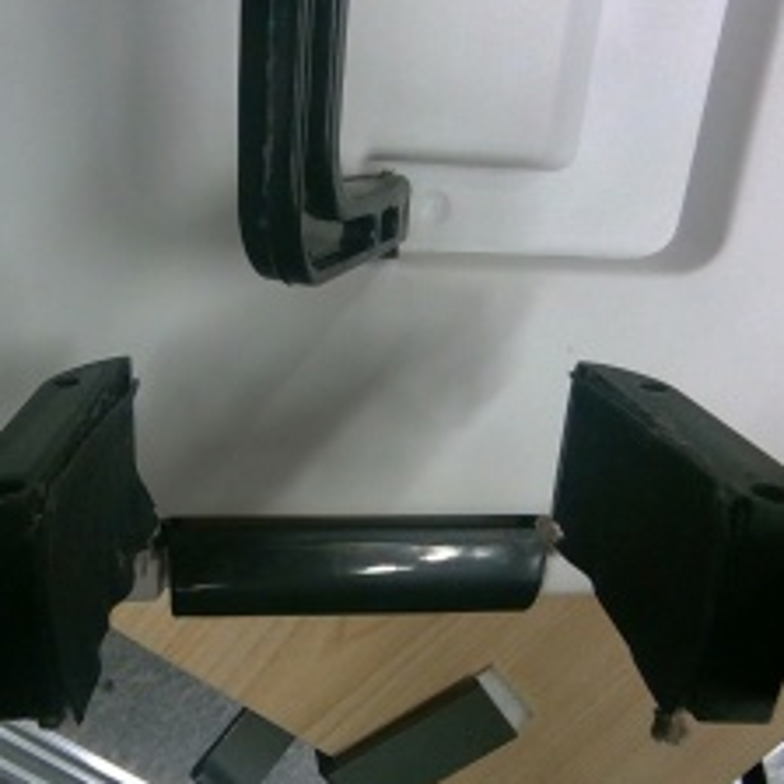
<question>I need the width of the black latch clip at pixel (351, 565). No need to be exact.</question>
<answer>2 centimeters</answer>
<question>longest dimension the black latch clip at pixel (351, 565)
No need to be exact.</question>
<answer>7 centimeters</answer>
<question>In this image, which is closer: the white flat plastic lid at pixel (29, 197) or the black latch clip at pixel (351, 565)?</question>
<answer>the white flat plastic lid</answer>
